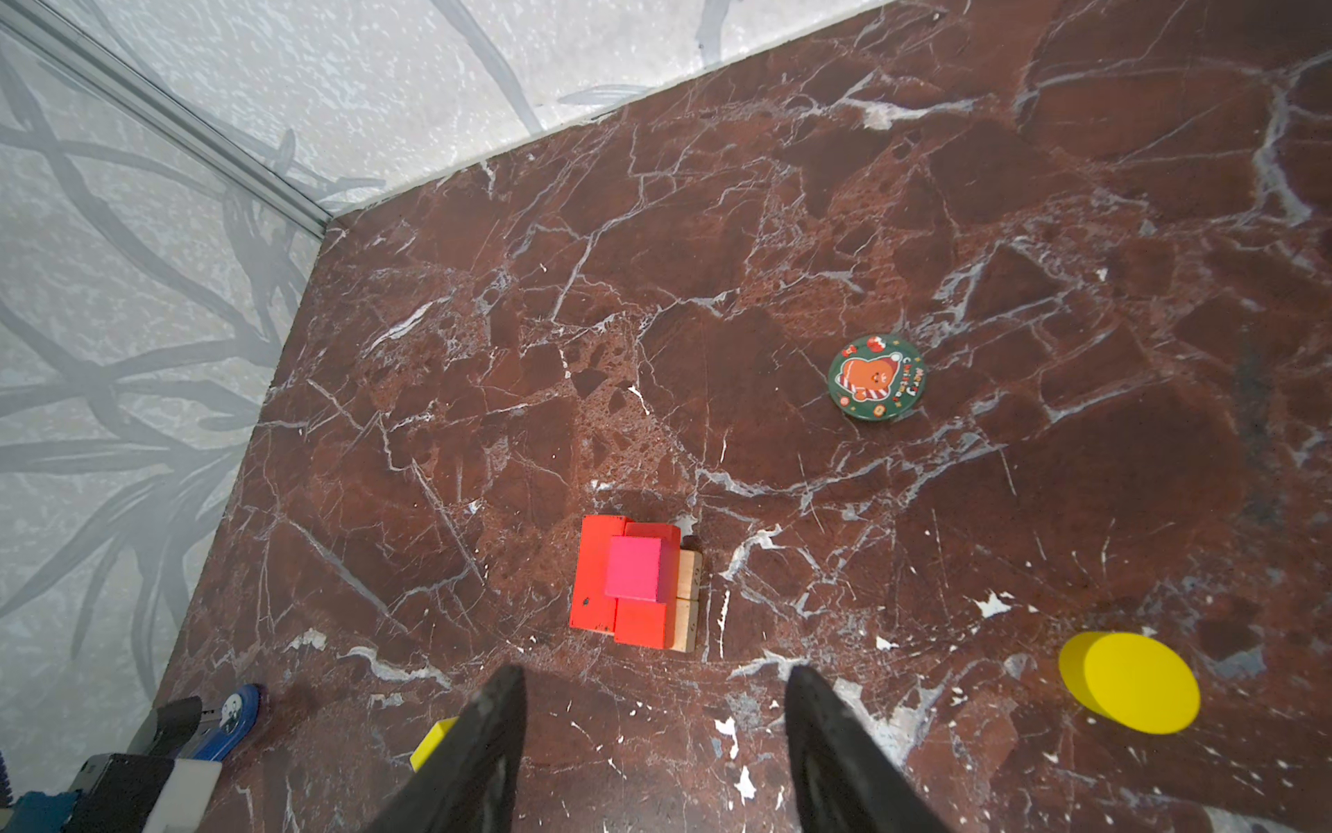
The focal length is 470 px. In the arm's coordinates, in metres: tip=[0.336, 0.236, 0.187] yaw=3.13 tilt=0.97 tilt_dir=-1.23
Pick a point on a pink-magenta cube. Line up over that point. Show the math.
Pink-magenta cube: pixel (635, 577)
Spot straight below the gripper: (798, 658)
Offset right in the picture ≈ -0.069 m
Offset up in the picture ≈ 0.036 m
Picture right, in the arm's axes = (cos(yaw), sin(yaw)) = (cos(3.13), sin(3.13)) = (-1.000, 0.012)
Picture up, in the arm's axes = (-sin(yaw), cos(yaw)) = (-0.012, -1.000)
Move = offset right * picture right + offset up * picture up = -0.069 * (-1.000, 0.012) + 0.036 * (-0.012, -1.000) = (0.069, -0.037) m
New position = tip + move = (0.336, 0.236) + (0.069, -0.037) = (0.405, 0.199) m
Distance to move = sqrt(0.069^2 + (-0.037)^2) = 0.078 m
Lined up to begin with (within 0.02 m)? 0.078 >= 0.02, so no
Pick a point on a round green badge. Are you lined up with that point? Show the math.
Round green badge: pixel (876, 374)
Spot straight below the gripper: (798, 658)
Offset right in the picture ≈ 0.061 m
Offset up in the picture ≈ 0.134 m
Picture right, in the arm's axes = (cos(yaw), sin(yaw)) = (cos(3.13), sin(3.13)) = (-1.000, 0.012)
Picture up, in the arm's axes = (-sin(yaw), cos(yaw)) = (-0.012, -1.000)
Move = offset right * picture right + offset up * picture up = 0.061 * (-1.000, 0.012) + 0.134 * (-0.012, -1.000) = (-0.063, -0.133) m
New position = tip + move = (0.336, 0.236) + (-0.063, -0.133) = (0.273, 0.103) m
Distance to move = sqrt((-0.063)^2 + (-0.133)^2) = 0.147 m
Lined up (within 0.02 m)? 0.147 >= 0.02, so no
